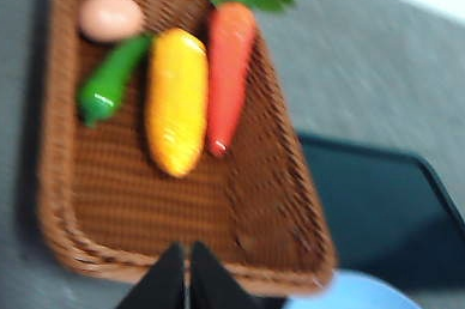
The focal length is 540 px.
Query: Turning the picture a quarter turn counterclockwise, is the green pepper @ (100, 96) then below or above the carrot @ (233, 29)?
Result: Below.
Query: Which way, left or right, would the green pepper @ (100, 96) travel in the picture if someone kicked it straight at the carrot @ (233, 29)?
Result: Right.
